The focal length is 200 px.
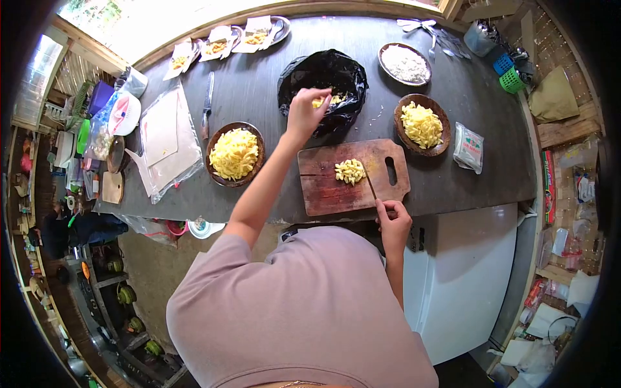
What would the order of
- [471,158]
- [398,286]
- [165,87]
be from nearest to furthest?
[398,286] < [471,158] < [165,87]

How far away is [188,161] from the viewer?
1.919ft

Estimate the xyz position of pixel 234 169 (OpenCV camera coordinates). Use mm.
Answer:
(-209, -49, 533)

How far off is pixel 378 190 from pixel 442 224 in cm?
31.1

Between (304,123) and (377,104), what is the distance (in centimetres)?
27.1

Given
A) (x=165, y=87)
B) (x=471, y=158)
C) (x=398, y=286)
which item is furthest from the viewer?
(x=165, y=87)

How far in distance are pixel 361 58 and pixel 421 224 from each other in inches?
26.48

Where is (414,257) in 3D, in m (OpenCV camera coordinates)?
(0.464, 0.308, 0.740)

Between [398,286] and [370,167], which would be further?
[370,167]

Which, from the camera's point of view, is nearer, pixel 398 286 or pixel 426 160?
pixel 398 286

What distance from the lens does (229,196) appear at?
56.4 cm

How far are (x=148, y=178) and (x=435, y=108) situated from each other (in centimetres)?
106.9

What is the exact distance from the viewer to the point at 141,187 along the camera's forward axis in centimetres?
61.3

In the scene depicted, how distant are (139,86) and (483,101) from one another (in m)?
1.58

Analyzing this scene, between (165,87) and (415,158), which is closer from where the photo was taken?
(415,158)

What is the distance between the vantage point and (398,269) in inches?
15.31

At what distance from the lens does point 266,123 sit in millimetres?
566

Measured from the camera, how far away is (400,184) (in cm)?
49.8

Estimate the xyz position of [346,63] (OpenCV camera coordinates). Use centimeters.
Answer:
(11.1, -35.9, 49.0)

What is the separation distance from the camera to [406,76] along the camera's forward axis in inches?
19.59

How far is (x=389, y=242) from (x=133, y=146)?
3.493ft

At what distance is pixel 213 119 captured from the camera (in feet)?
1.93

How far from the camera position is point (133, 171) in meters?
0.63
